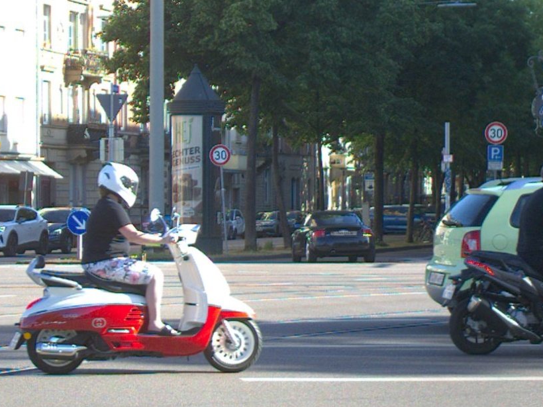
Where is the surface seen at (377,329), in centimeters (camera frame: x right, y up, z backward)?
(104, -125, -2256)

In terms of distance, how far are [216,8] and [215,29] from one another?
777mm

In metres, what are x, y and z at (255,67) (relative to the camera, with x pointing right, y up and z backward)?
(-0.50, 4.21, -70.58)

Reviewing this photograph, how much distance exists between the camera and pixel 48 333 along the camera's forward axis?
16988 millimetres

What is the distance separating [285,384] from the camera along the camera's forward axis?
54.8 feet

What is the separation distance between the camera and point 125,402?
15129 millimetres

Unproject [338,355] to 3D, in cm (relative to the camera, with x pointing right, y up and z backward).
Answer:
(57, -128, -1919)

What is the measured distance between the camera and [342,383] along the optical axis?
1683 centimetres

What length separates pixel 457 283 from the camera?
63.2ft

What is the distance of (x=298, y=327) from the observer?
901 inches

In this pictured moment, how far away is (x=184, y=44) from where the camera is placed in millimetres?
61732

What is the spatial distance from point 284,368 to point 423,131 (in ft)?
204

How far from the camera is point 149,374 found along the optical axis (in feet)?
56.9

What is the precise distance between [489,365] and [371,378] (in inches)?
66.5

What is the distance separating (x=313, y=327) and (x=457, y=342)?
3463mm

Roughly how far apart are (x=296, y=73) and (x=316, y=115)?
805cm

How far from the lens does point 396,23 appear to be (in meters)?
69.7

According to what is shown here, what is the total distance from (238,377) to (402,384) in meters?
1.28
